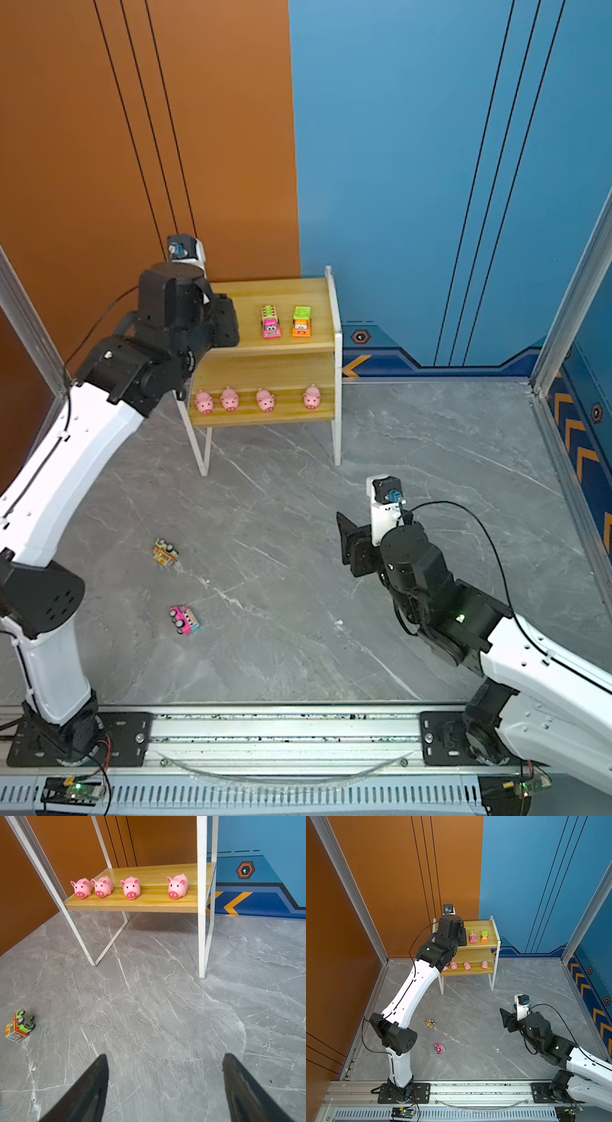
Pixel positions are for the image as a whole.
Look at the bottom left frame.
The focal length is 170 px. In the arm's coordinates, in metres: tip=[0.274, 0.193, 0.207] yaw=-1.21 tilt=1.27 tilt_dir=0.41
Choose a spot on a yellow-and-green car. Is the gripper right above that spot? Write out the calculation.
Yellow-and-green car: pixel (19, 1026)
Going straight down, the gripper lands at: (186, 1115)
Error right in the image ≈ -0.310 m
Error up in the image ≈ 0.129 m
Image right, in the arm's axes = (cos(yaw), sin(yaw)) = (cos(-1.21), sin(-1.21)) = (0.353, -0.936)
Image up, in the arm's axes = (-sin(yaw), cos(yaw)) = (0.936, 0.353)
Move = error right * image right + error up * image up = -0.310 * (0.353, -0.936) + 0.129 * (0.936, 0.353) = (0.011, 0.336) m
New position = tip + move = (0.274, 0.193) + (0.011, 0.336) = (0.285, 0.529) m
Distance to move = sqrt(0.011^2 + 0.336^2) = 0.336 m
Lined up (within 0.02 m)? 0.336 >= 0.02, so no
